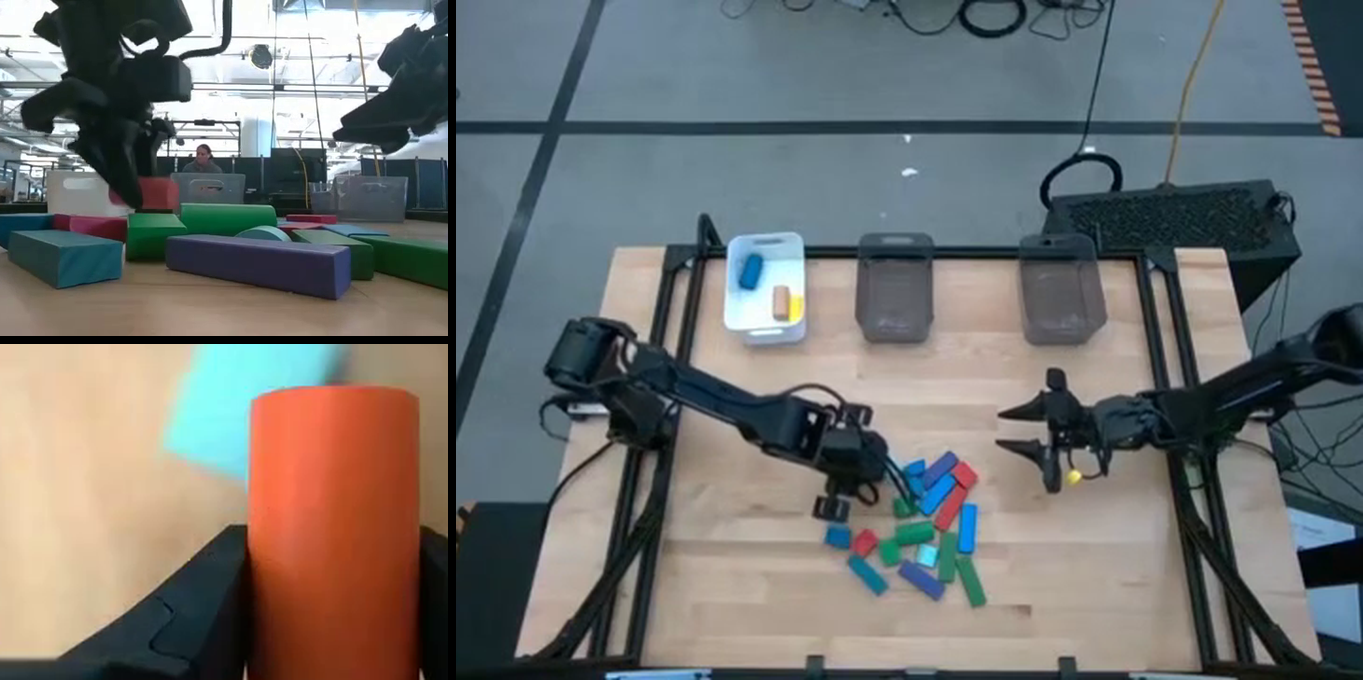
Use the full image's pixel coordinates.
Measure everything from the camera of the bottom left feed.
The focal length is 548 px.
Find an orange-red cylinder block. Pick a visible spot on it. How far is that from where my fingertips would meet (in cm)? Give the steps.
Where the fingertips would meet: pixel (325, 560), depth ~ 11.0 cm
Orange-red cylinder block: pixel (332, 561), depth ~ 8.1 cm
Ahead = object depth - fingertip depth = 8.1 - 11.0 = -2.9 cm
Right of the fingertips ~ -0.2 cm
Down from the fingertips ~ -0.5 cm
Straight-line distance = sqrt(ahead**2 + right**2 + down**2) = sqrt((-2.9)**2 + (-0.2)**2 + (-0.5)**2) = 2.9 cm
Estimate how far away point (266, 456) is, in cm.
8.7
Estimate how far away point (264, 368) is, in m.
0.119
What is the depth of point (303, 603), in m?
0.081
